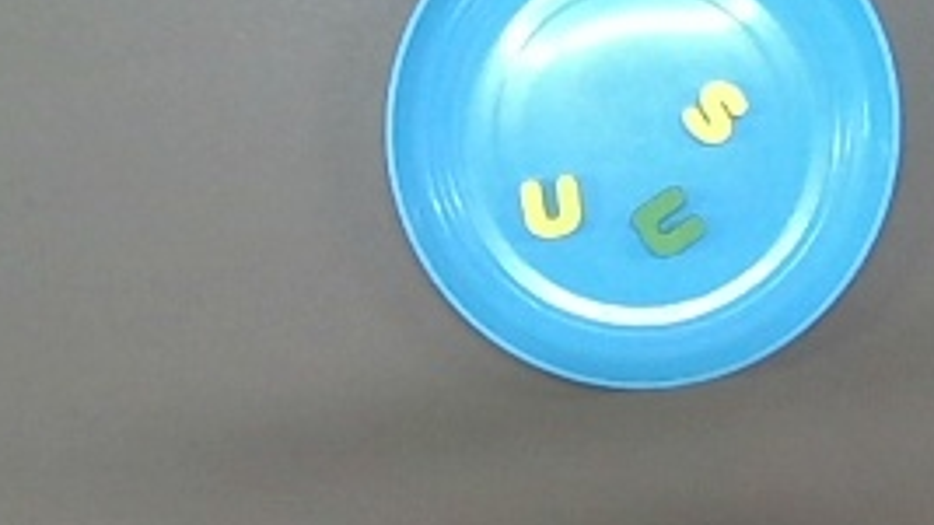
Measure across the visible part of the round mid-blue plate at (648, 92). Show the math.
Real size: about 19.6 cm
Edges: (386, 127), (897, 127)
Size in the image = 897 - 386 = 511 px
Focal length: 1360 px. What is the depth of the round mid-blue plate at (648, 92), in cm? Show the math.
Distance = focal length * real size / size in the image = 1360 * 19.6 / 511 = 52.2 cm
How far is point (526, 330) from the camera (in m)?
0.545
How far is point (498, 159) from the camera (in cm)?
54.0
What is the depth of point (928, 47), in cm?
53.6
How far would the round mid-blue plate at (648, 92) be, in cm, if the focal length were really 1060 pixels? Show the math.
Distance = focal length * real size / size in the image = 1060 * 19.6 / 511 = 40.7 cm
